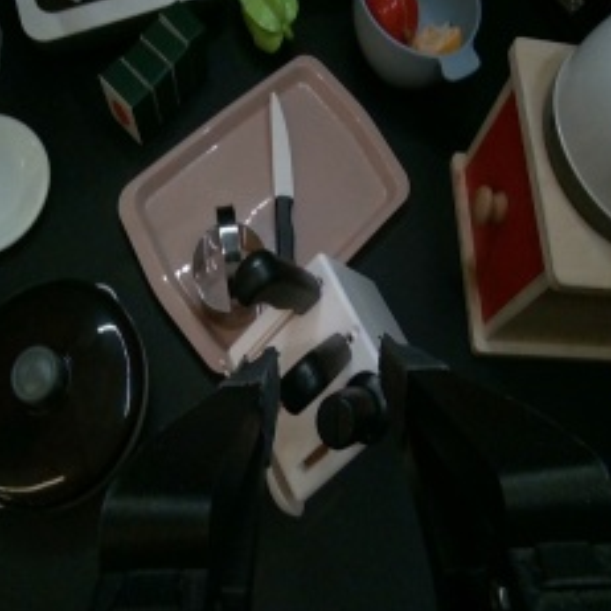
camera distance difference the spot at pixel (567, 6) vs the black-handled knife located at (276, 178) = 7.6 cm.
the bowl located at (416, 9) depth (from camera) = 36.6 cm.
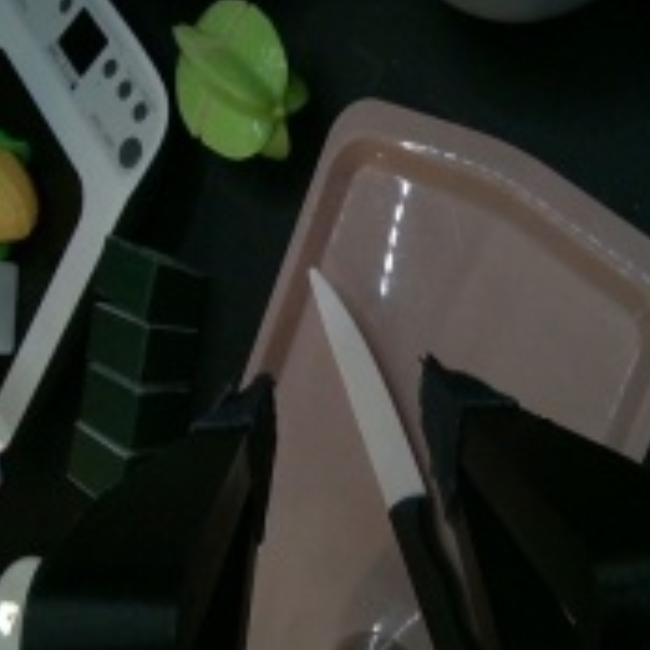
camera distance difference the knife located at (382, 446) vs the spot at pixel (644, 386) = 3.9 cm.
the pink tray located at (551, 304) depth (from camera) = 19.7 cm.
